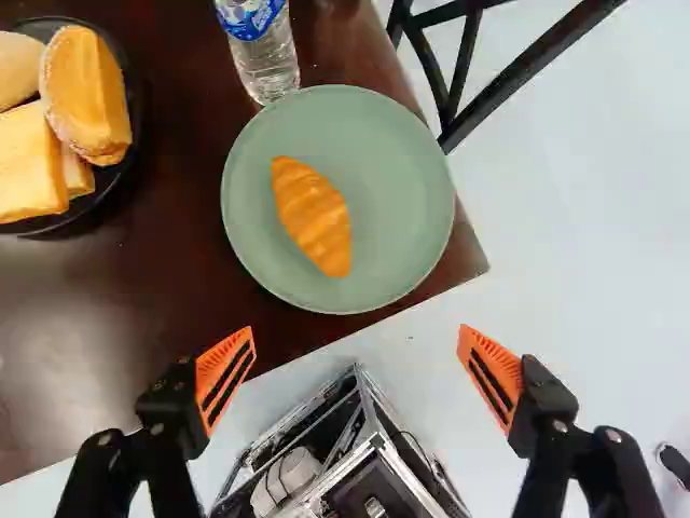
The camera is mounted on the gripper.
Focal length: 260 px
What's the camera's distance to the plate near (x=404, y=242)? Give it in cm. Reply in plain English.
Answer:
It's about 29.3 centimetres away.
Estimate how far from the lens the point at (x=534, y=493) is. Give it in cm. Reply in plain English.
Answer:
Somewhere near 7.9 centimetres.
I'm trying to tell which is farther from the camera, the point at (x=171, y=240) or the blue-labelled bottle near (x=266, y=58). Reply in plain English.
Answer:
That would be the point at (x=171, y=240).
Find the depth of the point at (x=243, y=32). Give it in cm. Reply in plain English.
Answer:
20.5 centimetres, roughly.
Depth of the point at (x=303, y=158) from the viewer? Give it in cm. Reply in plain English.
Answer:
Close to 29.0 centimetres.
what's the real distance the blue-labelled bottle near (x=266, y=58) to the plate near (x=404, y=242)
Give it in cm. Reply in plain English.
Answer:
roughly 22.3 centimetres
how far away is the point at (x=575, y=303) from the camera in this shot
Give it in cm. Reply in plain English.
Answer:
That's 108.6 centimetres.
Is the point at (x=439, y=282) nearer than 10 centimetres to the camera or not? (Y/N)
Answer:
N
